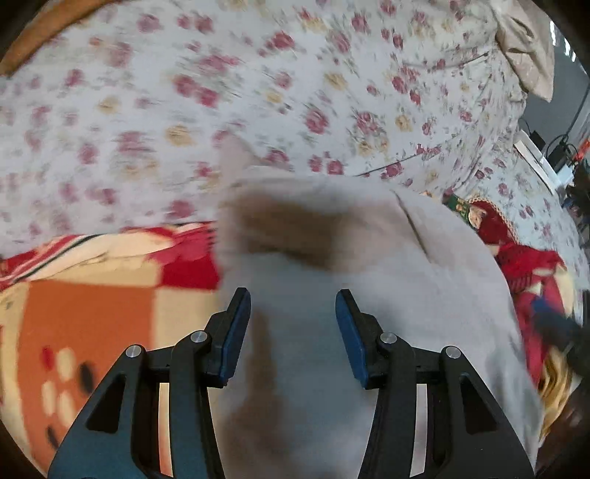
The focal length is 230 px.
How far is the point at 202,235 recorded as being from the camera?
0.796 feet

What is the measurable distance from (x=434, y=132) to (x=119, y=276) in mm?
447

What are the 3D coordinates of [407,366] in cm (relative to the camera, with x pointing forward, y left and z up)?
(6.1, -3.9, -4.2)

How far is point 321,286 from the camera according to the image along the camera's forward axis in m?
0.14

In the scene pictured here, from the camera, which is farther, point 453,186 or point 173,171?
point 453,186

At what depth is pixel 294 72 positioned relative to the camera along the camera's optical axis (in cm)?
19.3

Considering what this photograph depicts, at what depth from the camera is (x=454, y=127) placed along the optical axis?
0.25 m

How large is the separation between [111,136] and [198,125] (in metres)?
0.10

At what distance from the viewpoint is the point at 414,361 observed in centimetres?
6.2

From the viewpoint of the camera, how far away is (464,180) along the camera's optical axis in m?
0.30

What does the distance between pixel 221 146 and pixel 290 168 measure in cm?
7.6

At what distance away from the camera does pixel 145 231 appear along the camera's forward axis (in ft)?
0.75

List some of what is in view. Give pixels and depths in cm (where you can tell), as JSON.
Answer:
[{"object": "floral bedsheet", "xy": [257, 92], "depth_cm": 19.3}, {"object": "grey garment", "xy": [368, 294]}]

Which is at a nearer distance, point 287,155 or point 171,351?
point 171,351

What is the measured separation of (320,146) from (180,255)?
193 mm

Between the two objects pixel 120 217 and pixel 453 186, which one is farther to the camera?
pixel 453 186

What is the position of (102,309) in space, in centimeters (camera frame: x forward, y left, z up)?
(17.2, 20.3, -7.3)

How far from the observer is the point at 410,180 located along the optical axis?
0.28m
